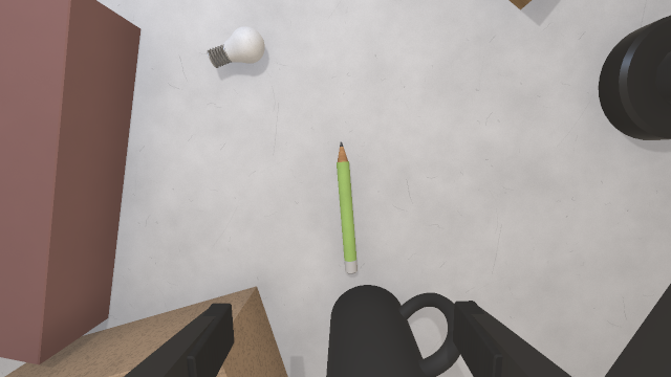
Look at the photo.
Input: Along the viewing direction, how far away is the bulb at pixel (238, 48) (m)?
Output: 0.209 m
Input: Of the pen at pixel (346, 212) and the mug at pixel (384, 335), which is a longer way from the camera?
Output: The pen
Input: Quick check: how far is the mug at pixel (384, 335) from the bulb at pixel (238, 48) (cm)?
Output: 22.1 cm
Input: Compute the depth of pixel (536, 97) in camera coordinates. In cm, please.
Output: 23.0 cm
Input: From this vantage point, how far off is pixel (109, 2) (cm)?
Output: 23.0 cm
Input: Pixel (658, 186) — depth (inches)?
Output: 9.2 in
